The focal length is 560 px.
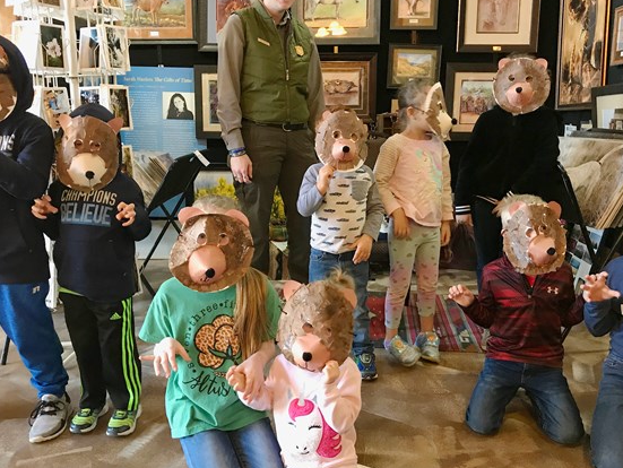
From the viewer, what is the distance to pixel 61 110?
8.40 ft

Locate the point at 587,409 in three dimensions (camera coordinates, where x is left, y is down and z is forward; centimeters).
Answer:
(-97, 62, 200)

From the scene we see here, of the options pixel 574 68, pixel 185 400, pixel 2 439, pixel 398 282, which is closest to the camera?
pixel 185 400

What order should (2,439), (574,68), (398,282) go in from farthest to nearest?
1. (574,68)
2. (398,282)
3. (2,439)

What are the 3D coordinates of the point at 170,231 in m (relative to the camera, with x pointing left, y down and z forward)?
(1.03, -0.02, 4.13)

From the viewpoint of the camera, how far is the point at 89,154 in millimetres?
1548

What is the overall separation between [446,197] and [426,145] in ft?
0.77

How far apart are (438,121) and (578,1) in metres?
2.06

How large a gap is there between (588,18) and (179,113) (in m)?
2.74

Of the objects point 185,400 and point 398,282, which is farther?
point 398,282

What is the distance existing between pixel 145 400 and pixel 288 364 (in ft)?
3.09

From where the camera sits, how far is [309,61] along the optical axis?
92.6 inches

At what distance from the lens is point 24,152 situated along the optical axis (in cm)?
167

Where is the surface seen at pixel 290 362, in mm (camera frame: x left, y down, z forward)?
(49, 295, 1302)

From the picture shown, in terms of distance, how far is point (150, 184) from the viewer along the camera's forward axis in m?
3.96

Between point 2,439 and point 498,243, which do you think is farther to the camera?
point 498,243

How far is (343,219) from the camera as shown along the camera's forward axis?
193 cm

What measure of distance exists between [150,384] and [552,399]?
142cm

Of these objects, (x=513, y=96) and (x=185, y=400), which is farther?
(x=513, y=96)

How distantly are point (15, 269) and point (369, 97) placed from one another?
110 inches

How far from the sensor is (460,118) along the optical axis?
3966 mm

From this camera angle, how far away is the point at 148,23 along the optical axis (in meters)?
3.92

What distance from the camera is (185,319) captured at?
1395 mm
